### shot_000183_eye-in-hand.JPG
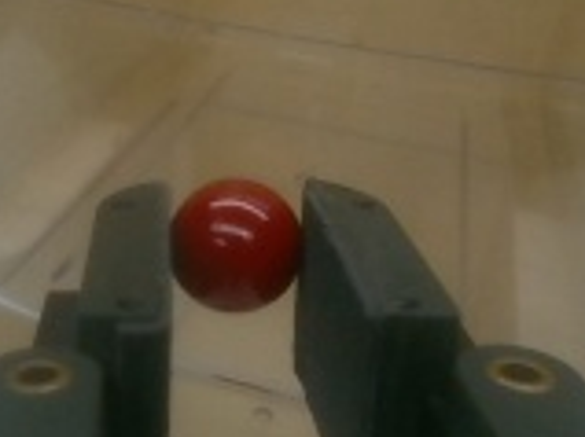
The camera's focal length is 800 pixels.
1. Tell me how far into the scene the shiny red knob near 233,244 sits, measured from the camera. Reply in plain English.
The range from the camera to the shiny red knob near 233,244 is 10.3 centimeters.
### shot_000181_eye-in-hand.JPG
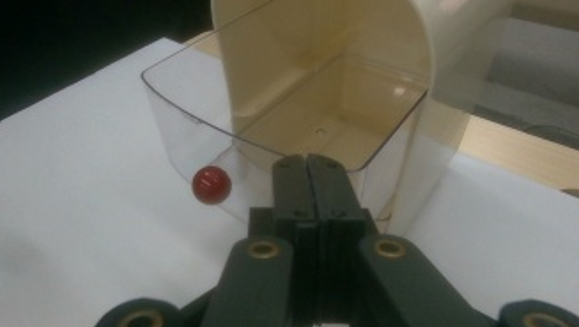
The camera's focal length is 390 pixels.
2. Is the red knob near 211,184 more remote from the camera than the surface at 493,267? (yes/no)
no
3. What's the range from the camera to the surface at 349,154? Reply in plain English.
The photo places the surface at 349,154 at a depth of 35.2 centimeters.
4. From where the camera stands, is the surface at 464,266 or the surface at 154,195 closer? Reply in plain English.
In the depth comparison of the surface at 464,266 and the surface at 154,195, the closer one is the surface at 464,266.
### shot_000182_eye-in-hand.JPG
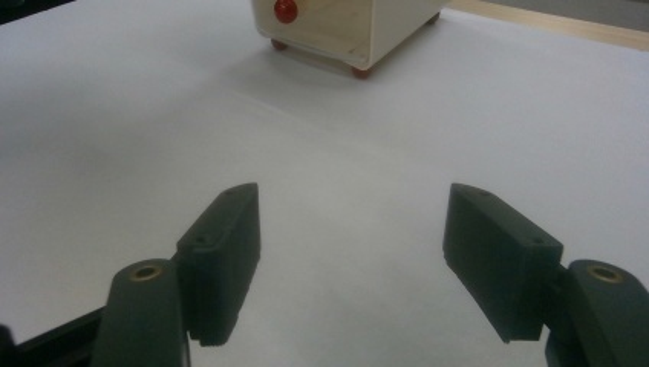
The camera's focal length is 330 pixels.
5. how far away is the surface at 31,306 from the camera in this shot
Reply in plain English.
The distance between the camera and the surface at 31,306 comes out to 16.2 centimeters.
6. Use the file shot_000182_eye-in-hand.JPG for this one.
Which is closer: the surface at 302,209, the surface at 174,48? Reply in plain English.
Measured from the camera, the closer of the surface at 302,209 and the surface at 174,48 is the surface at 302,209.
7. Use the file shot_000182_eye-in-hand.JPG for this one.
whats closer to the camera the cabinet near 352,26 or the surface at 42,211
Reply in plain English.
From the camera's viewpoint, the closer of the cabinet near 352,26 and the surface at 42,211 is the surface at 42,211.
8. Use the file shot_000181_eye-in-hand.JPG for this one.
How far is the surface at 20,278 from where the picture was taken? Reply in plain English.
The z-distance from the camera to the surface at 20,278 is 28.2 centimeters.
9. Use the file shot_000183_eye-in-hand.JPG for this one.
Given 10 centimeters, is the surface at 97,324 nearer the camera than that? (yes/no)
yes
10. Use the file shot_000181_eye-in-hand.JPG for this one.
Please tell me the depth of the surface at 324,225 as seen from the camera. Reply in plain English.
The estimated depth of the surface at 324,225 from the camera is 8.0 centimeters.
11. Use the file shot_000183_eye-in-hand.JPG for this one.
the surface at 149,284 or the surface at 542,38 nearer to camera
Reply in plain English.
Measured from the camera, the closer of the surface at 149,284 and the surface at 542,38 is the surface at 149,284.
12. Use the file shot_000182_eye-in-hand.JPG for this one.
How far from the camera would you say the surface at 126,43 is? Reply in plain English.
The surface at 126,43 lies at roughly 34.4 centimeters from the camera.
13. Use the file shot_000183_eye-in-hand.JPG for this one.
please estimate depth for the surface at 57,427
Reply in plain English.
The surface at 57,427 appears at a camera distance of 6.0 centimeters.
